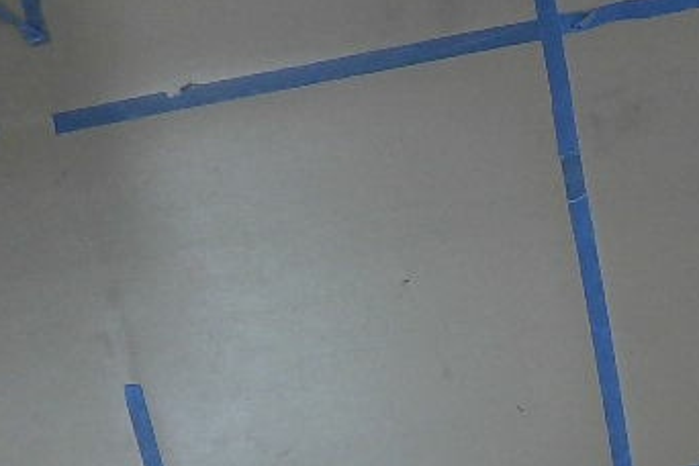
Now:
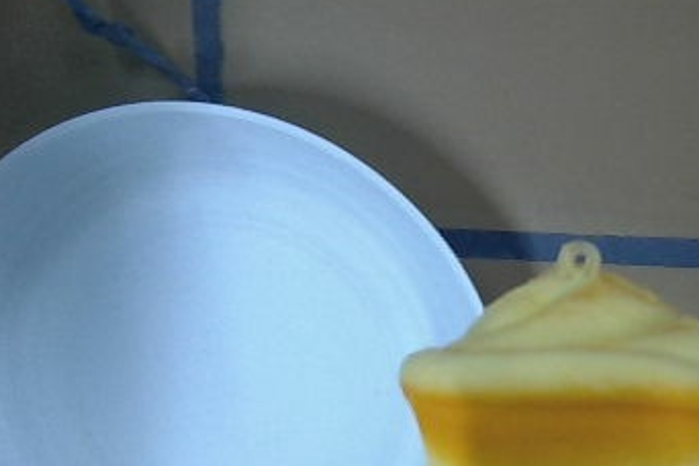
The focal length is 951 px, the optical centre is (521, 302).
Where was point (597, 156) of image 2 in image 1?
[296, 9]
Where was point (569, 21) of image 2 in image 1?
out of view
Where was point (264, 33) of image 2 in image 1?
out of view
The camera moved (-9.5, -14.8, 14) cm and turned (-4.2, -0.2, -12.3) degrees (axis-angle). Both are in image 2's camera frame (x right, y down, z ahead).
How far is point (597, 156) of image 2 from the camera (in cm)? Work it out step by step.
Match in image 1: (296, 9)
Lens distortion: small
Without the rotation = (296, 9) rotated by (4.2, 0.2, 12.3) degrees = (370, -111)
Parallax in y = -111 − 156 = -267 px
Pixels from centre = -111 − 302 = -413 px
Depth = (focal length × move down − pixels from centre × move ahead) ÷ parallax = (951 × (-14.8) − (-413) × 14) ÷ (-267) = (-14074.8 − (-5782)) ÷ (-267) = -8292.8 ÷ (-267) = 31.1 cm
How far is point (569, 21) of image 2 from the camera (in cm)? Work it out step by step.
Match in image 1: out of view, so can't triangulate
Depth ≈ 29.8 cm
